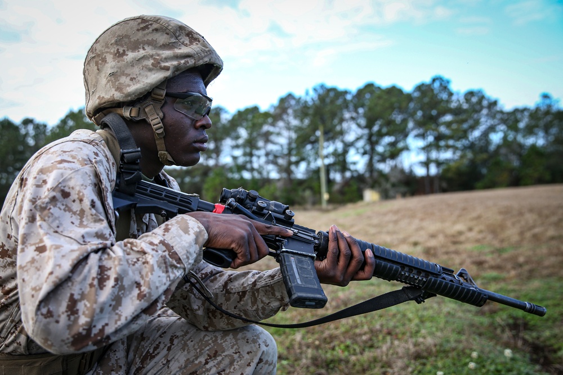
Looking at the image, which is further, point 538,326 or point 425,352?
point 538,326

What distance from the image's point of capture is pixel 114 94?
2.33 meters

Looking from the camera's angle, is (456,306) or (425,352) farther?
(456,306)

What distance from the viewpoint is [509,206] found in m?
15.5

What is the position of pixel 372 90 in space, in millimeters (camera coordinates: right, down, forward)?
(10505, -11119, 45062)

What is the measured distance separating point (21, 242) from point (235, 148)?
129 feet

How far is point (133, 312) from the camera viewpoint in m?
1.65

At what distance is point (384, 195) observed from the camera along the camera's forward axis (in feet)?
126

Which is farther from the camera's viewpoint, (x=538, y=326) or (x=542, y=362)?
(x=538, y=326)

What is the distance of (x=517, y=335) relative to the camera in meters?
4.70

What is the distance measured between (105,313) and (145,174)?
1259 millimetres

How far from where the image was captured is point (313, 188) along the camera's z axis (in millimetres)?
39469

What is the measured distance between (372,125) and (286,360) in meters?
40.2

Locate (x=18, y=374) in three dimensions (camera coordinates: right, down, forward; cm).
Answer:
(-131, 93, 195)

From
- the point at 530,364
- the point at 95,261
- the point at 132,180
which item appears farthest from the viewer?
the point at 530,364

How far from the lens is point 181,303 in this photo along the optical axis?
2768 mm

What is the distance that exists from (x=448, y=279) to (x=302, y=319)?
2.74 m

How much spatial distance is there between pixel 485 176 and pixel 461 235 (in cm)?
3348

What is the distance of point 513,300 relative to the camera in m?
2.93

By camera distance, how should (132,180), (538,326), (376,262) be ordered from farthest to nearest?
(538,326)
(376,262)
(132,180)

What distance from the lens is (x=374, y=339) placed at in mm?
4520

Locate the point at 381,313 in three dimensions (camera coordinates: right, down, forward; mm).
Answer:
(1378, 1737, 5383)

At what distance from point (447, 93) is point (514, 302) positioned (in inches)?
1834
